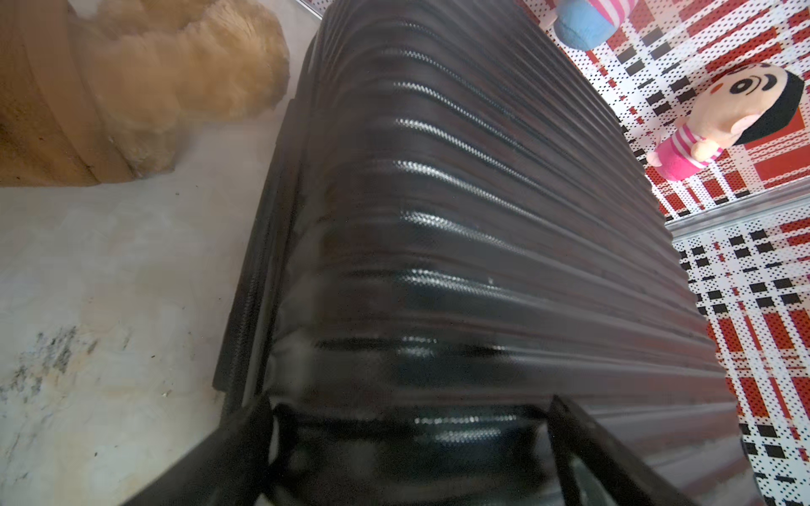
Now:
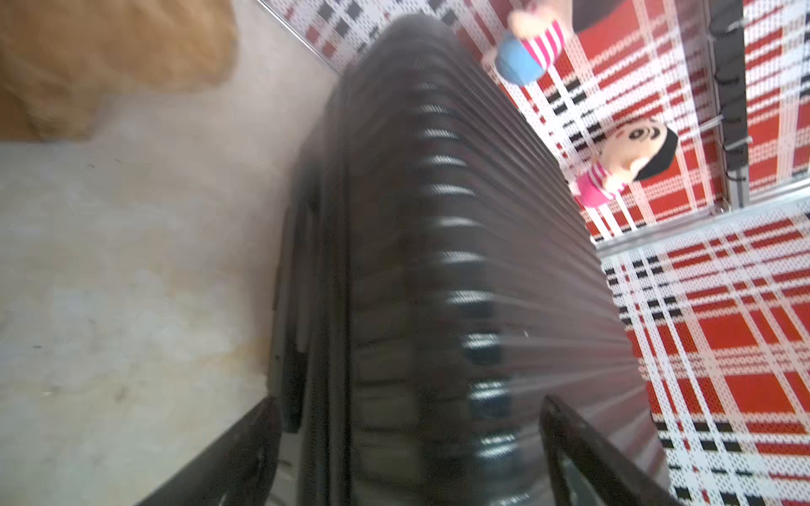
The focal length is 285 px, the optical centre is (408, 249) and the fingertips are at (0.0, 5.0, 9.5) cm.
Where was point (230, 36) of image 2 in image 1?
[281, 56]
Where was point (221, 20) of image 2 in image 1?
[271, 42]
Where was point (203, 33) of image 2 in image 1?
[255, 59]
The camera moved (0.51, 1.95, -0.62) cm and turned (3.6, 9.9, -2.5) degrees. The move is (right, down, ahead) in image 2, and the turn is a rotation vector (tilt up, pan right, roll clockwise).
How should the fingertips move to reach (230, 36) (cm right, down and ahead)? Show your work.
Match in image 1: (281, 56)
Lens distortion: small
Corrected for the turn = (281, 56) rotated by (-3.6, -9.9, 2.5) degrees = (233, 58)
Disparity in y = 58 − 36 = 22 px
Pixels from centre = 58 − 249 = -191 px
Depth = (focal length × move down − pixels from centre × move ahead) ÷ disparity = (285 × 1.95 − (-191) × (-0.62)) ÷ 22 = (555.75 − 118.42) ÷ 22 = 437.33 ÷ 22 = 19.9 cm
Right of the camera ≈ -12.5 cm
Down from the camera ≈ -14.0 cm
From the fingertips = (right, down, depth) − fingertips = (-12.5, -14.0, 19.9) − (0.0, 5.0, 9.5) = (-12.5, -19.0, 10.4) cm
Between the fingers? no
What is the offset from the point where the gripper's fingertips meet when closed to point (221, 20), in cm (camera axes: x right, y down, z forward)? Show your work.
Match in image 1: (271, 42)
Lens distortion: small
Corrected for the turn = (271, 42) rotated by (-3.6, -9.9, 2.5) degrees = (222, 42)
Disparity in y = 42 − 20 = 22 px
Pixels from centre = 42 − 249 = -207 px
Depth = (focal length × move down − pixels from centre × move ahead) ÷ disparity = (285 × 1.95 − (-207) × (-0.62)) ÷ 22 = (555.75 − 128.34) ÷ 22 = 427.41 ÷ 22 = 19.4 cm
Right of the camera ≈ -12.8 cm
Down from the camera ≈ -14.7 cm
From the fingertips = (right, down, depth) − fingertips = (-12.8, -14.7, 19.4) − (0.0, 5.0, 9.5) = (-12.8, -19.7, 9.9) cm
Between the fingers? no
